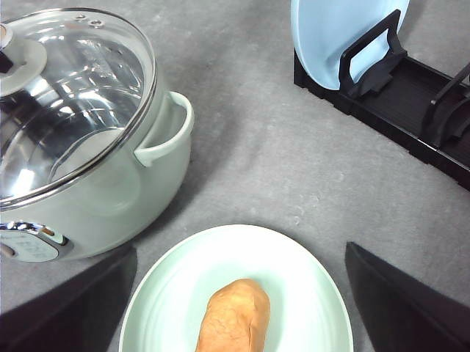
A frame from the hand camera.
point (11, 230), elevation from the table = 4.4 in.
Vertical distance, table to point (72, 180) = 5.3 in.
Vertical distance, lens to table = 13.3 in.
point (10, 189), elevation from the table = 1.9 in.
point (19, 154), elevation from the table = 1.9 in.
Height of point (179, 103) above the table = 4.6 in.
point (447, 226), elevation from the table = 0.0 in.
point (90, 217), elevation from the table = 3.6 in.
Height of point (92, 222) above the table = 3.3 in.
